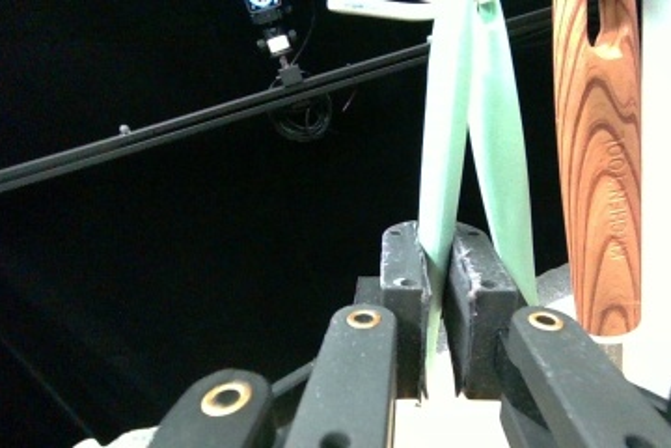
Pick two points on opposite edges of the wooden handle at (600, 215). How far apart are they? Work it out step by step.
True size ≈ 8.4 cm
Opposite edges: (596, 39), (603, 335)
Size in the image = √((603 - 596)² + (335 - 39)²) = 296 px
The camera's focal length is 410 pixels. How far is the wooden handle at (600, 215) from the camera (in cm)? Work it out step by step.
Depth = focal length · true size / size in the image = 410 · 8.4 / 296 = 11.6 cm
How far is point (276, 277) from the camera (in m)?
1.080
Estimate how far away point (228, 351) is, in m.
1.122
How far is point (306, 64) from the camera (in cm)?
90.0
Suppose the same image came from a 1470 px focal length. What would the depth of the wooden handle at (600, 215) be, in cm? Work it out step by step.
Depth = focal length · true size / size in the image = 1470 · 8.4 / 296 = 41.7 cm
